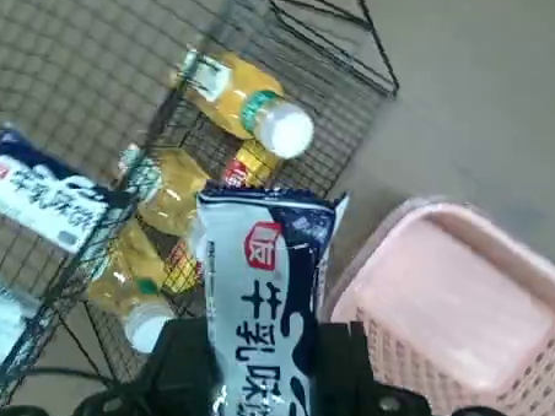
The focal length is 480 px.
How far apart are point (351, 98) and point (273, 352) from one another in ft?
1.72

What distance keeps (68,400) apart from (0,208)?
520mm

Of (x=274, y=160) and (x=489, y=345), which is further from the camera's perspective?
(x=489, y=345)

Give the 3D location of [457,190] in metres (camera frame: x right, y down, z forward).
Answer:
(0.228, -0.022, 0.592)

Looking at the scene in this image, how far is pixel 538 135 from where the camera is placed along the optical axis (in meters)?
0.57

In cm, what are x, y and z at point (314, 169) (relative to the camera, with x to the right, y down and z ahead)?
(4.9, -5.0, 61.7)

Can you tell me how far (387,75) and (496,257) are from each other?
0.865 feet

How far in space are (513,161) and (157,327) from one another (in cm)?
46.2

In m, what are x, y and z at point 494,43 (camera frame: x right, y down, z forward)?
(0.270, -0.205, 0.571)

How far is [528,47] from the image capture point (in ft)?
1.85

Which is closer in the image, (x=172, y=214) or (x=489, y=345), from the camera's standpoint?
(x=172, y=214)

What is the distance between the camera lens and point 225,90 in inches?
15.28

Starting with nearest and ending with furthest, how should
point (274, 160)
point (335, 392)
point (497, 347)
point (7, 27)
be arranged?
point (335, 392), point (274, 160), point (497, 347), point (7, 27)

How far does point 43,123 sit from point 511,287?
0.66 metres

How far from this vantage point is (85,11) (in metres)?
0.64

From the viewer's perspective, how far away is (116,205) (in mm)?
268

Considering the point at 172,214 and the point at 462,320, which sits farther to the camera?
the point at 462,320

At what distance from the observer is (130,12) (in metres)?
0.63

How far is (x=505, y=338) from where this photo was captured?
1.945 ft

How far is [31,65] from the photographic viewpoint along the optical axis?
66.1cm

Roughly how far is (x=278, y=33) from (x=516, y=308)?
464 millimetres

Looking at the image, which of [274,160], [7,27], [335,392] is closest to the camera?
[335,392]

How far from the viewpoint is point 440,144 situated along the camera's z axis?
59.1cm
